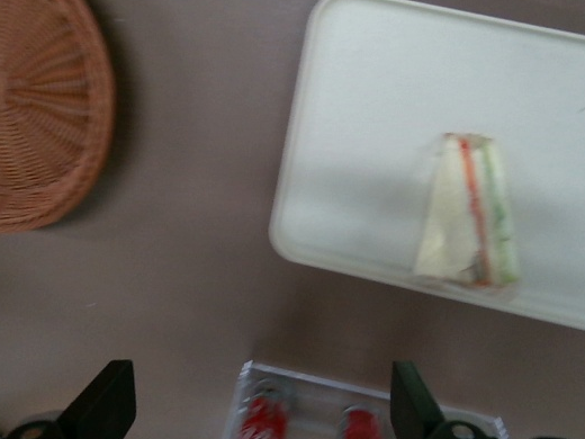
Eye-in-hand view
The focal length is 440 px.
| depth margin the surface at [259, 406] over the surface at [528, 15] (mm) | 104 |
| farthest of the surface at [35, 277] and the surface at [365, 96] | surface at [35, 277] |
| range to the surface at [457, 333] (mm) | 476 |
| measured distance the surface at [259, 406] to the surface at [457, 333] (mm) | 234 |
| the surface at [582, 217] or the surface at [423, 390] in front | surface at [423, 390] |
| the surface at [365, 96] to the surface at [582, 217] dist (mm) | 241 |
